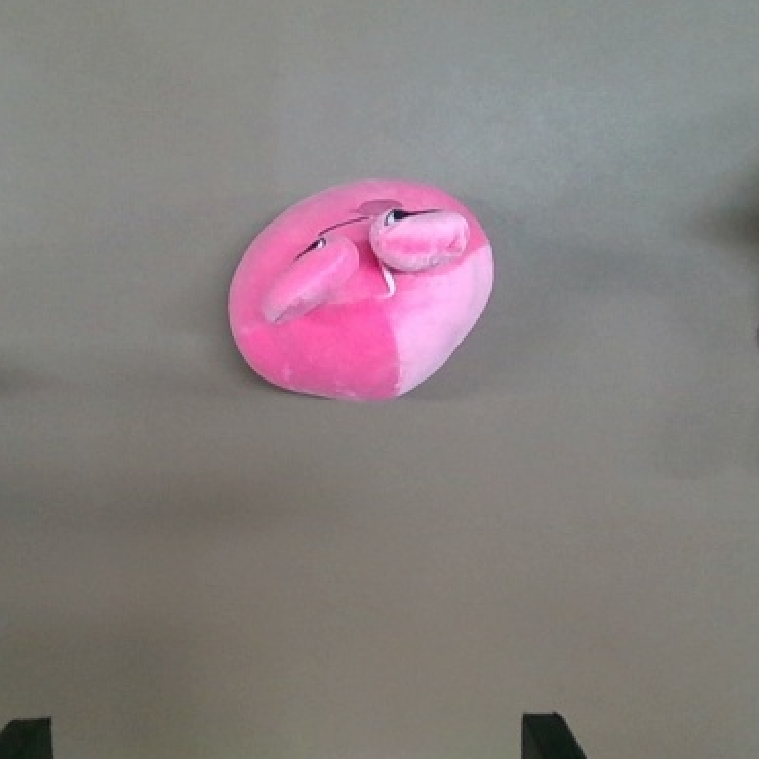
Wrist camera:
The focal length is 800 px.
- jaw alignment to the pink toy seen at 362,286 (cm; count left and down as positive): (-2.6, -11.4)
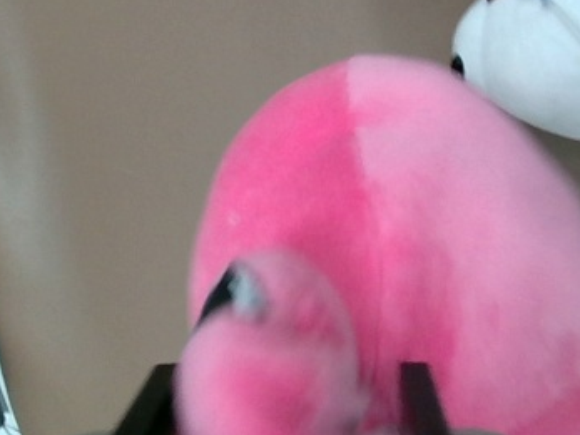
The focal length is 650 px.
- jaw alignment to the pink toy seen at 390,225 (cm; positive means left and down): (-2.6, -4.0)
